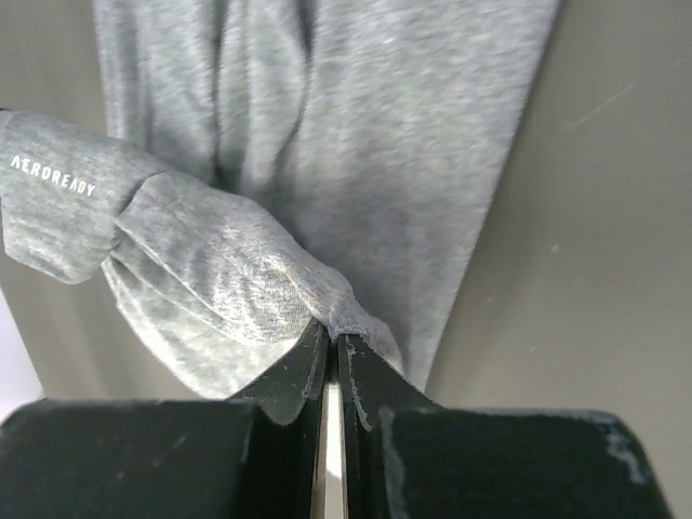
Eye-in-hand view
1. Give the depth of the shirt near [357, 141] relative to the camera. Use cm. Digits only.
17.8
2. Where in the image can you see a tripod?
tripod not found
